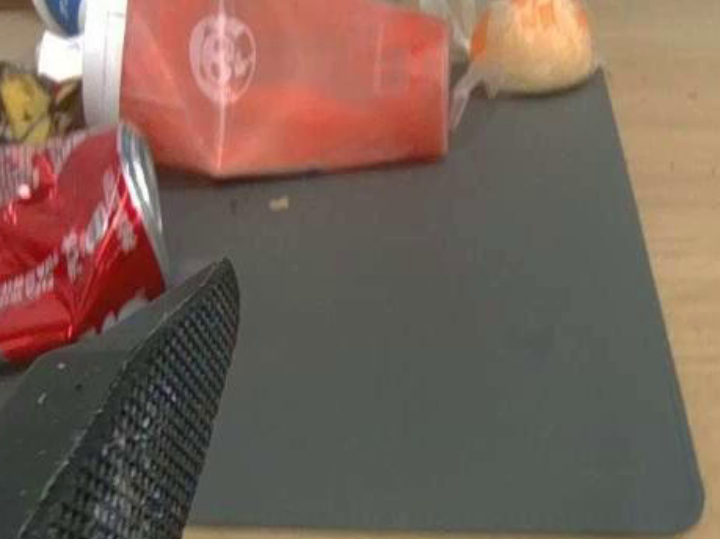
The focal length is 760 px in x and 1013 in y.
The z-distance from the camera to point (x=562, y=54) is 46.1 cm.
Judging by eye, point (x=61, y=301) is 29.5 cm from the camera.
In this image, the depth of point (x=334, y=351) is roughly 28.0 cm.
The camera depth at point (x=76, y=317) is 29.3 cm.
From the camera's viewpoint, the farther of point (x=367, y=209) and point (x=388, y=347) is point (x=367, y=209).
